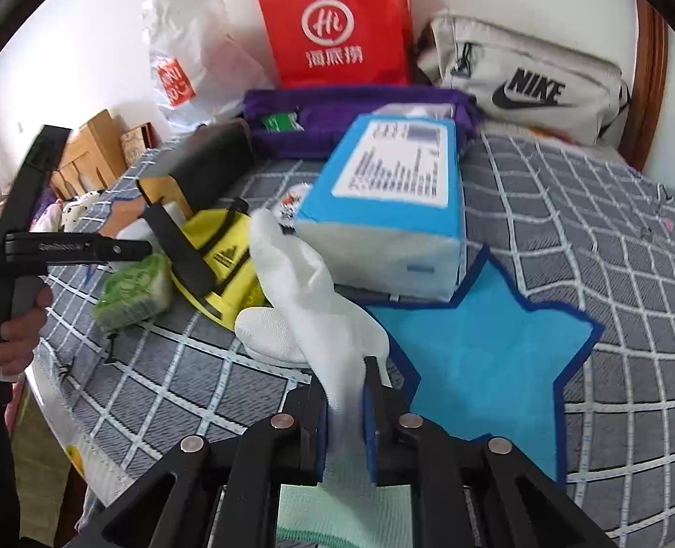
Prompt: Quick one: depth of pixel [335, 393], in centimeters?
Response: 10.5

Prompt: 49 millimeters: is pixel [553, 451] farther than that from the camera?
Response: yes

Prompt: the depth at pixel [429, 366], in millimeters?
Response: 142

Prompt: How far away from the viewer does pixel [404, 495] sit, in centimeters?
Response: 9.9

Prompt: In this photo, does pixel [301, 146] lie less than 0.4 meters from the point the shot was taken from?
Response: yes

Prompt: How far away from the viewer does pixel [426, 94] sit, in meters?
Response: 0.367

